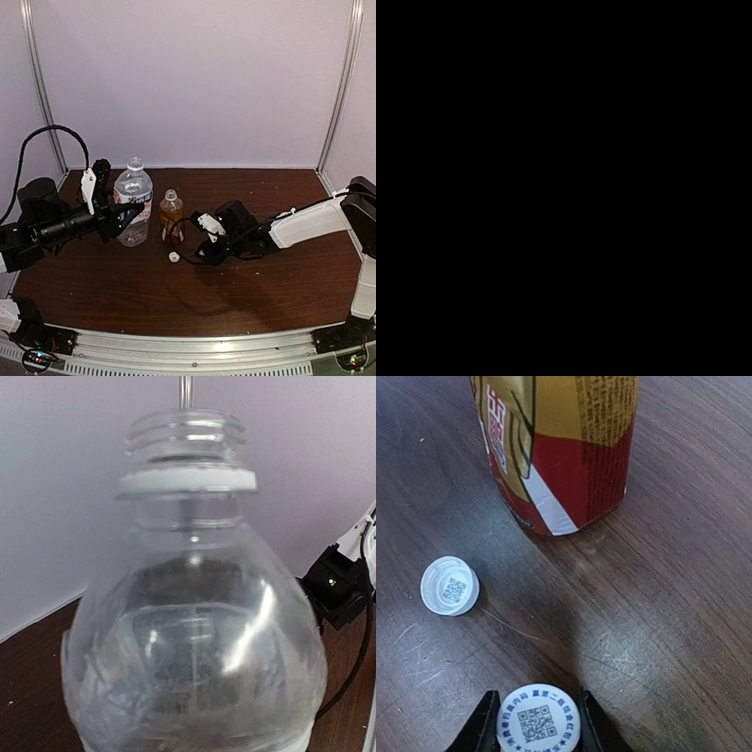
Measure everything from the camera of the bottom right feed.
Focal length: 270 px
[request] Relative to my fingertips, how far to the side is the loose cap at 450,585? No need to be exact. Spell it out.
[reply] Left by five centimetres.
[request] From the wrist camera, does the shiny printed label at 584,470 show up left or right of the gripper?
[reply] Right.
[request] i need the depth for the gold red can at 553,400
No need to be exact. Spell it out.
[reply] Six centimetres.
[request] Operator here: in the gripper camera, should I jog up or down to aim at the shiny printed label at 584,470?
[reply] Up.
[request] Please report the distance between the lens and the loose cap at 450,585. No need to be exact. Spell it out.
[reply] Fourteen centimetres.
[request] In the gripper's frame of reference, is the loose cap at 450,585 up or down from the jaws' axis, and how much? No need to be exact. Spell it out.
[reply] Up by two centimetres.
